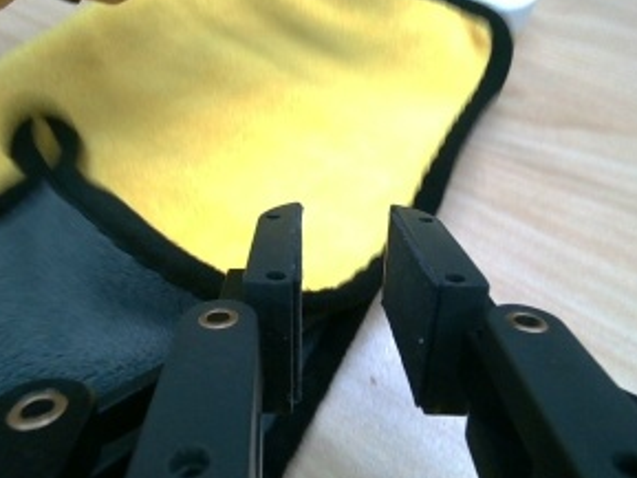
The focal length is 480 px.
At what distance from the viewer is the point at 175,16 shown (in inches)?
9.29

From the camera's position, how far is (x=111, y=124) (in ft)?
0.670

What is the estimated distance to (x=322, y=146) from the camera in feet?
0.658

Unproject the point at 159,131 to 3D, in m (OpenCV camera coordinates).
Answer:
(-0.069, -0.047, 0.204)

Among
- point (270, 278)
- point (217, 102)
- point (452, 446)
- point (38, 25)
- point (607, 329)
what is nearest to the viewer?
point (270, 278)

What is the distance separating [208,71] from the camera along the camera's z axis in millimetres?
224

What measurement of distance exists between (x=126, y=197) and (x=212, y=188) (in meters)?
0.033

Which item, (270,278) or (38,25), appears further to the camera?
(38,25)

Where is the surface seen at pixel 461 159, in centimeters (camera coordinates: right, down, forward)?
(6.1, -3.4, 20.5)

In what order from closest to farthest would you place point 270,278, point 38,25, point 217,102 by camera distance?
point 270,278
point 217,102
point 38,25

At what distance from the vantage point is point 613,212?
0.632 ft

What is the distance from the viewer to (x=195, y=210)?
0.179 m

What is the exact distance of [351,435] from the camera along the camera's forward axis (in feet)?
0.449

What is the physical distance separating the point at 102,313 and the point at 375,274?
9.1 cm

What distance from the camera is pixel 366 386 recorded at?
0.476 feet

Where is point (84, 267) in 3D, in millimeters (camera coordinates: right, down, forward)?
(-80, 10, 161)

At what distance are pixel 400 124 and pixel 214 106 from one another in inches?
3.25

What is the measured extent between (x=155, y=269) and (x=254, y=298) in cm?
9.6

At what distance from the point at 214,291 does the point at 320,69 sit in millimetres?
126

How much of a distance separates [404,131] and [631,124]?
113 mm

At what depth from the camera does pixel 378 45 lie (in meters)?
0.228

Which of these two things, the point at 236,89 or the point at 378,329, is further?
the point at 236,89

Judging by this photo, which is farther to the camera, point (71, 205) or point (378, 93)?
point (378, 93)
